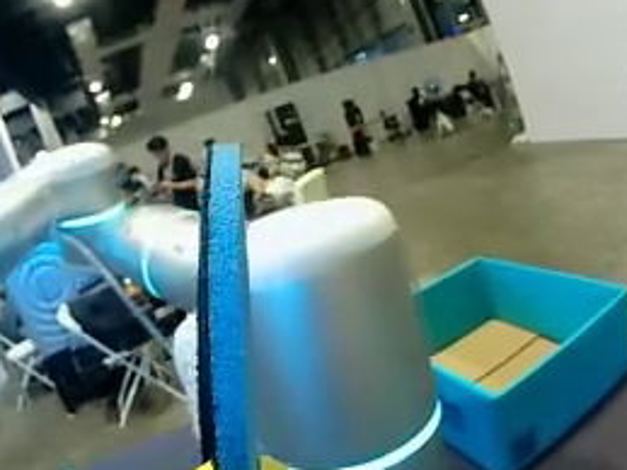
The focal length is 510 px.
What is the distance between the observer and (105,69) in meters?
6.348

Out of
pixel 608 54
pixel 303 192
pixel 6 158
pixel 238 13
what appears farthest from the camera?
pixel 238 13

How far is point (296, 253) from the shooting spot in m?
0.203

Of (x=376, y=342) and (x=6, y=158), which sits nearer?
(x=376, y=342)

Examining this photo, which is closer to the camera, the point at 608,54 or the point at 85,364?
the point at 85,364

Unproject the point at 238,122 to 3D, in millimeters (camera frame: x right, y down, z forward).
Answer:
(-980, -1519, 6685)

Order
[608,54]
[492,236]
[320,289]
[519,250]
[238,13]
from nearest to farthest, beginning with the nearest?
[320,289], [519,250], [492,236], [608,54], [238,13]

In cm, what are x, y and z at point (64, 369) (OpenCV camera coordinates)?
(-168.2, 90.6, 308.0)

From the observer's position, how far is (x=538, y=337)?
85.6 centimetres

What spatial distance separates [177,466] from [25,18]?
6670mm

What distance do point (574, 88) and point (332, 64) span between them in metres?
3.457

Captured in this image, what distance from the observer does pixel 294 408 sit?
0.212 m

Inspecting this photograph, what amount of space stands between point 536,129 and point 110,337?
18.526 feet

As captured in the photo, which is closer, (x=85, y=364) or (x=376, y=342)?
(x=376, y=342)

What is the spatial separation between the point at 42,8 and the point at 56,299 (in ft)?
15.479

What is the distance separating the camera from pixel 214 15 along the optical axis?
6.662 metres

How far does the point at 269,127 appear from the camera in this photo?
268.38 inches

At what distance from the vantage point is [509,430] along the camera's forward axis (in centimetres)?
56.3

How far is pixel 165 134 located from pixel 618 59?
567.5 centimetres

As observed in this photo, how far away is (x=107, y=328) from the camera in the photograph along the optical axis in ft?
8.617

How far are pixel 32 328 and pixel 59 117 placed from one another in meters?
4.179

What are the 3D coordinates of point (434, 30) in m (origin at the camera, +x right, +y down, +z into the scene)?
(1.813, -2.964, 6.867)

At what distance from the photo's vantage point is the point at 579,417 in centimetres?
62.4
